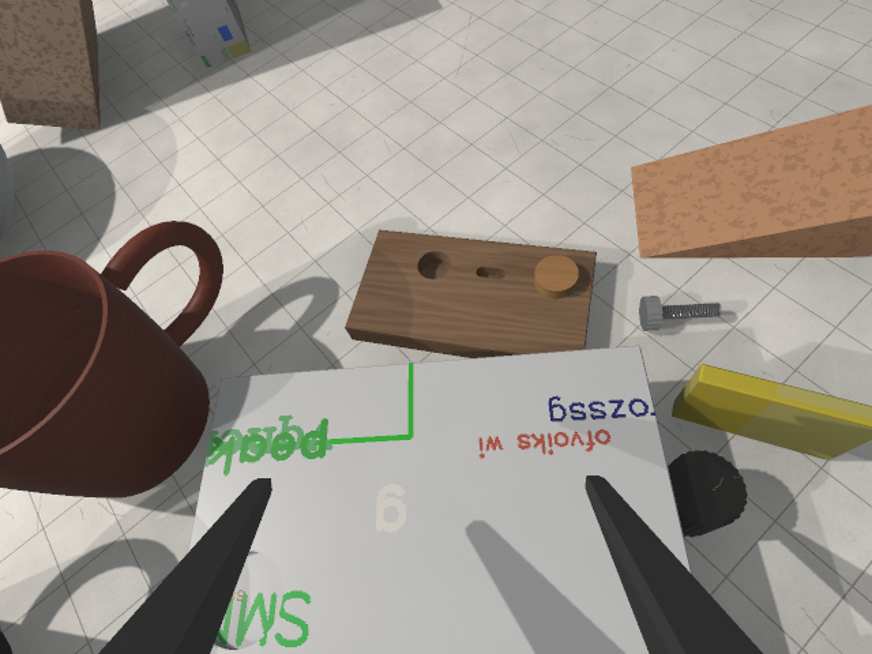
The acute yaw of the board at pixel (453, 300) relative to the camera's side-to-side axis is 13°.
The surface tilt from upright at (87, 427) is 2°.
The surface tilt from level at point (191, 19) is 90°.
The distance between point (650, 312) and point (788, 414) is 6 cm.
